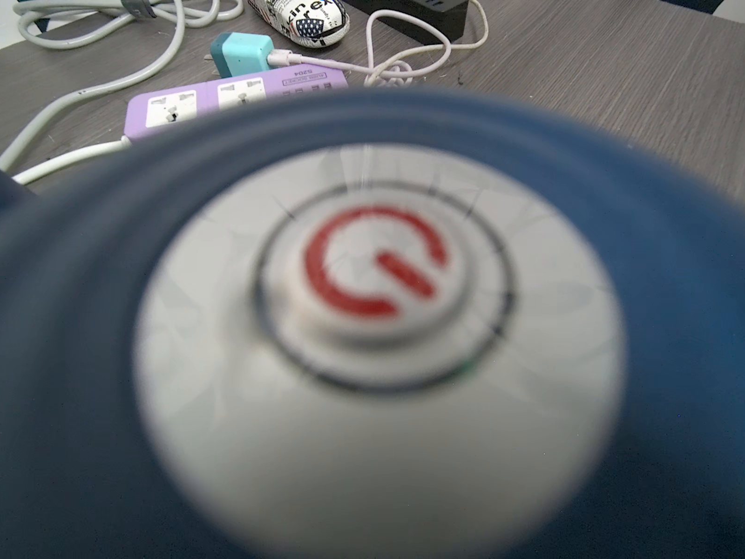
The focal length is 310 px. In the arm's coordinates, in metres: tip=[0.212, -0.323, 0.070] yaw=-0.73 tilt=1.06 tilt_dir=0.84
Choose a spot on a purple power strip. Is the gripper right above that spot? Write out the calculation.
Purple power strip: at (156, 109)
Spot straight below the gripper: (372, 460)
Error right in the picture ≈ -0.150 m
Error up in the picture ≈ 0.198 m
Picture right, in the arm's axes = (cos(yaw), sin(yaw)) = (cos(-0.73), sin(-0.73)) = (0.745, -0.667)
Picture up, in the arm's axes = (-sin(yaw), cos(yaw)) = (0.667, 0.745)
Move = error right × picture right + error up × picture up = -0.150 × (0.745, -0.667) + 0.198 × (0.667, 0.745) = (0.020, 0.248) m
New position = tip + move = (0.212, -0.323) + (0.020, 0.248) = (0.232, -0.075) m
Length of the move = √(0.020² + 0.248²) = 0.249 m
Lined up (within 0.02 m)? 0.249 ≥ 0.02, so no
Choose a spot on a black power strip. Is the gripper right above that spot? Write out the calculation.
Black power strip: at (448, 20)
Spot straight below the gripper: (372, 460)
Error right in the picture ≈ 0.077 m
Error up in the picture ≈ 0.348 m
Picture right, in the arm's axes = (cos(yaw), sin(yaw)) = (cos(-0.73), sin(-0.73)) = (0.745, -0.667)
Picture up, in the arm's axes = (-sin(yaw), cos(yaw)) = (0.667, 0.745)
Move = error right × picture right + error up × picture up = 0.077 × (0.745, -0.667) + 0.348 × (0.667, 0.745) = (0.289, 0.208) m
New position = tip + move = (0.212, -0.323) + (0.289, 0.208) = (0.501, -0.115) m
Length of the move = √(0.289² + 0.208²) = 0.356 m
Lined up (within 0.02 m)? 0.356 ≥ 0.02, so no
